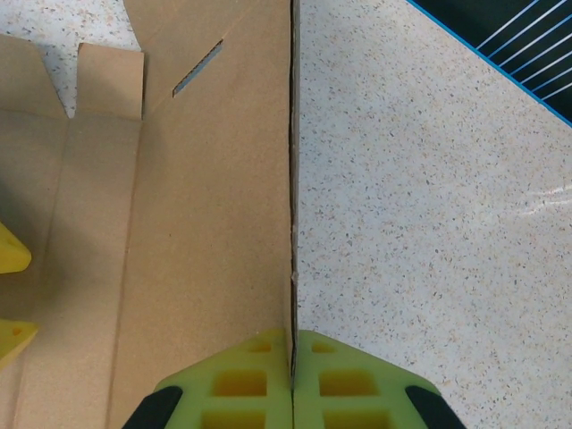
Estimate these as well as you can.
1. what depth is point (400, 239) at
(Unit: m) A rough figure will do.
It's 0.31 m away.
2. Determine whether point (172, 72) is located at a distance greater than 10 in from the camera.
No.
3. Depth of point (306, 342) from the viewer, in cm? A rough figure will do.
It's roughly 8 cm from the lens.
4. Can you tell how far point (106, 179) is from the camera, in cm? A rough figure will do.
Around 24 cm.
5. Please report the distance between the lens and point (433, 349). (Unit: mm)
Its depth is about 302 mm.
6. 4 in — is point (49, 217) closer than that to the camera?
No.
